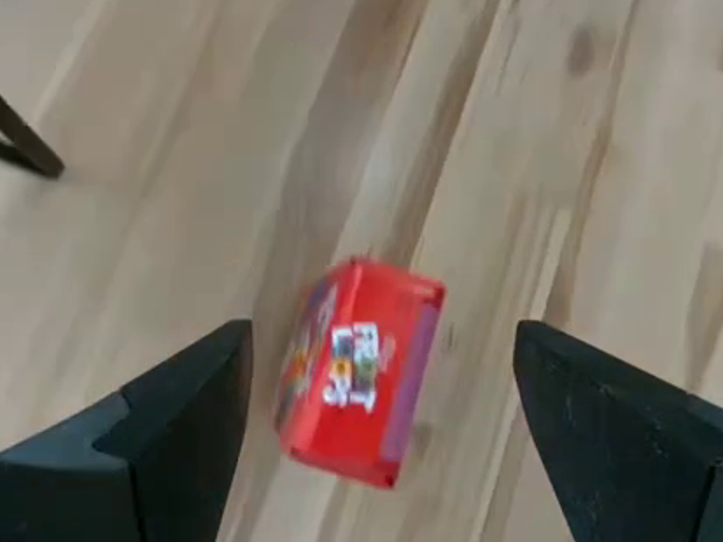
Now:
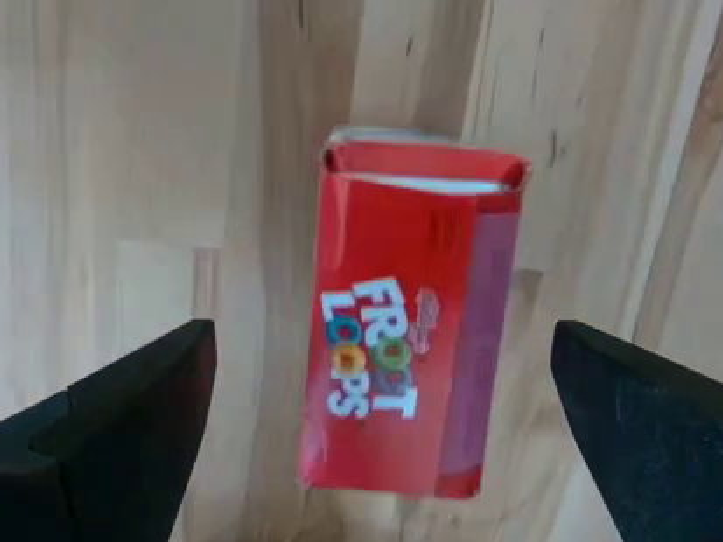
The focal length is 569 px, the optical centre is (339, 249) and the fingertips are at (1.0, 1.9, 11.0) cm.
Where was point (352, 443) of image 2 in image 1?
[332, 423]
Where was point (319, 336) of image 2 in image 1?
[327, 352]
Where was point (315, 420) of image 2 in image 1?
[314, 404]
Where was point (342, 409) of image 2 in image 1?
[331, 399]
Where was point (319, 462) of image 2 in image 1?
[309, 434]
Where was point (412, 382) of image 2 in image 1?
[374, 388]
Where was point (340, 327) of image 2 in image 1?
[341, 346]
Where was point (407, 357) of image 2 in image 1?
[374, 372]
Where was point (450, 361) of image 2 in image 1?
[396, 381]
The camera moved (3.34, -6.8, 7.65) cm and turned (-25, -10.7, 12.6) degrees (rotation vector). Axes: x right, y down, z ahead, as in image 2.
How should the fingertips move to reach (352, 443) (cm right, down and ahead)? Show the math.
Same point in image 1: (332, 423)
Lens distortion: small
With the camera's turn undone = (332, 423) rotated by (25, 10.7, -12.6) degrees = (449, 157)
Disparity in y = 157 − 443 = -286 px
Pixels from centre = 157 − 249 = -92 px
Depth = (focal length × move down − pixels from centre × move ahead) / disparity = (569 × (-6.8) − (-92) × 7.65) / (-286) = (-3869.2 − (-703.8)) / (-286) = -3165.4 / (-286) = 11.1 cm
Right of the camera = (x − centre x) × depth / focal length = (352 − 339) × 11.1 / 569 = 0.3 cm
Down from the camera = (y − centre y) × depth / focal length = (443 − 249) × 11.1 / 569 = 3.8 cm
Offset = (right, down, depth) − fingertips = (0.3, 3.8, 11.1) − (1.0, 1.9, 11.0) = (-0.7, 1.9, 0.1) cm
Between the fingers? no
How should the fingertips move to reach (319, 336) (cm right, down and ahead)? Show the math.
Same point in image 1: (327, 352)
Lens distortion: small
With the camera's turn undone = (327, 352) rotated by (25, 10.7, -12.6) degrees = (431, 88)
Disparity in y = 88 − 336 = -248 px
Pixels from centre = 88 − 249 = -161 px
Depth = (focal length × move down − pixels from centre × move ahead) / disparity = (569 × (-6.8) − (-161) × 7.65) / (-248) = (-3869.2 − (-1231.65)) / (-248) = -2637.55 / (-248) = 10.6 cm
Right of the camera = (x − centre x) × depth / focal length = (319 − 339) × 10.6 / 569 = -0.4 cm
Down from the camera = (y − centre y) × depth / focal length = (336 − 249) × 10.6 / 569 = 1.6 cm
Offset = (right, down, depth) − fingertips = (-0.4, 1.6, 10.6) − (1.0, 1.9, 11.0) = (-1.4, -0.3, -0.4) cm
Between the fingers? yes
